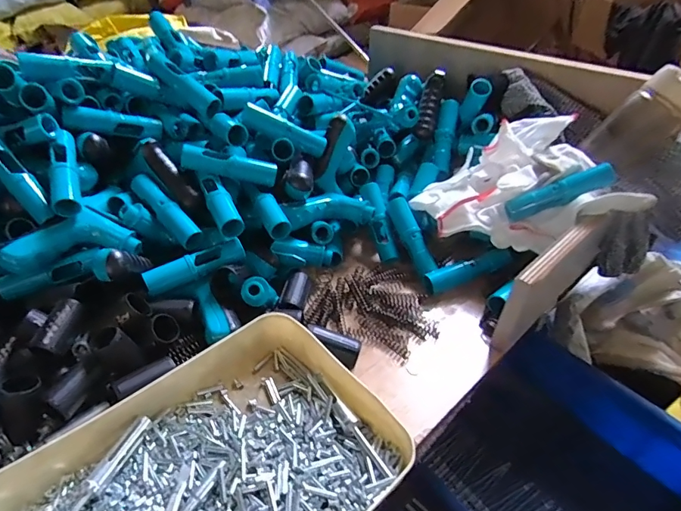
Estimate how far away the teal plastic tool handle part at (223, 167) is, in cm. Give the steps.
Endpoints: (179, 155), (276, 177)
Physical size: about 13.0 cm
Size in pixels = sqrt((276 - 179)^2 + (177 - 155)^2) = 99 px
Focal length: about 420 px
Depth = focal length * physical size / size in pixels = 420 * 13.0 / 99 = 55.2 cm
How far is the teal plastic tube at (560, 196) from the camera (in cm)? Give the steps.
Endpoints: (505, 213), (614, 171)
Physical size: about 14.5 cm
Size in pixels = sqrt((614 - 505)^2 + (213 - 171)^2) = 117 px
Depth = focal length * physical size / size in pixels = 420 * 14.5 / 117 = 52.1 cm
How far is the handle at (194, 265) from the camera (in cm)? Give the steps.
Endpoints: (146, 288), (243, 247)
Physical size: about 12.5 cm
Size in pixels = sqrt((243 - 146)^2 + (288 - 247)^2) = 105 px
Depth = focal length * physical size / size in pixels = 420 * 12.5 / 105 = 50.0 cm
